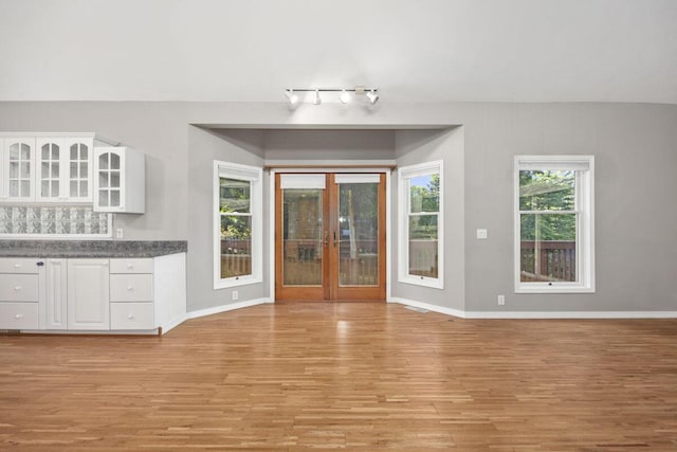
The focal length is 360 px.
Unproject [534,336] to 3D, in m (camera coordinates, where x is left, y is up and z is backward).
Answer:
(-2.10, -1.18, -3.89)

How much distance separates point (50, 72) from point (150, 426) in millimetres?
4126

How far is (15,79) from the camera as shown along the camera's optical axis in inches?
166

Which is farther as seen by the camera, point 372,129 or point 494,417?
point 372,129

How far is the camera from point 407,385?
8.79ft

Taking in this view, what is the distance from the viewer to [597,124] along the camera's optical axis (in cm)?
462

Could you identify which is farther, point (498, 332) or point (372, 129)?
point (372, 129)

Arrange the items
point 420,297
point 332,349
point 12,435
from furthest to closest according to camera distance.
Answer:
point 420,297 → point 332,349 → point 12,435

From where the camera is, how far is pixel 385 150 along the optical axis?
18.6 ft

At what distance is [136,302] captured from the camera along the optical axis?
3824 mm

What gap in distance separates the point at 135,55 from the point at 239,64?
1.10 meters

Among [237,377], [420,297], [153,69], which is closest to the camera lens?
[237,377]

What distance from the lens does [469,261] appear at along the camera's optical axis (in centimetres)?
462

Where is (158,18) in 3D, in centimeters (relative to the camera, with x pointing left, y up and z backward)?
(177, 204, -358)

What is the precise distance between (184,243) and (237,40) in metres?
2.43

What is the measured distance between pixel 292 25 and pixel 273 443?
3572mm

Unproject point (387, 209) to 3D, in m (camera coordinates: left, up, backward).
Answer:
(-0.77, 0.27, -5.71)

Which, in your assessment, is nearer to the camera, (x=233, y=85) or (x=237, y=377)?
(x=237, y=377)

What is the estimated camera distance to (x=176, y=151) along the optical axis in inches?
180

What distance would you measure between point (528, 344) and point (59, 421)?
3838mm

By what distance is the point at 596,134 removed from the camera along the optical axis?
182 inches

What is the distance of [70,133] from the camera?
13.5ft

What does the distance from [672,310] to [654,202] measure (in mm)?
1386
